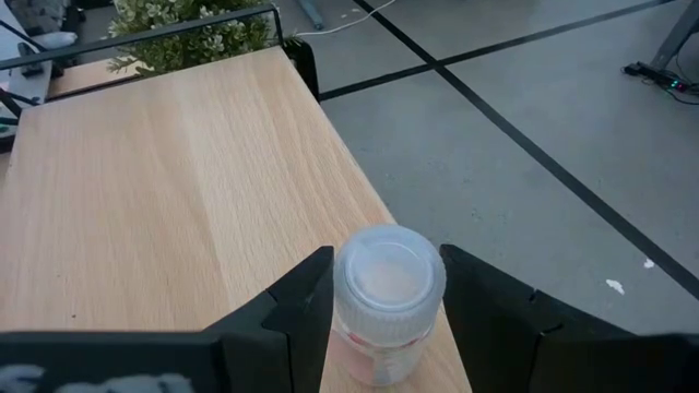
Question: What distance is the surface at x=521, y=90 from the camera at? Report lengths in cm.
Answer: 186.1 cm.

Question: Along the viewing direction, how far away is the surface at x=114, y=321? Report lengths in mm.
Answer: 154 mm.

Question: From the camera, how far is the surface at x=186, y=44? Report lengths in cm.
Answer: 33.7 cm.

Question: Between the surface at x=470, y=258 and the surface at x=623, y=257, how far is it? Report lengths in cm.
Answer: 147.6 cm.

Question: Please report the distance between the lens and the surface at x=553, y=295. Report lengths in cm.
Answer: 115.2 cm.

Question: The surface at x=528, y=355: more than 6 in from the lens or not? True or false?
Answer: False.

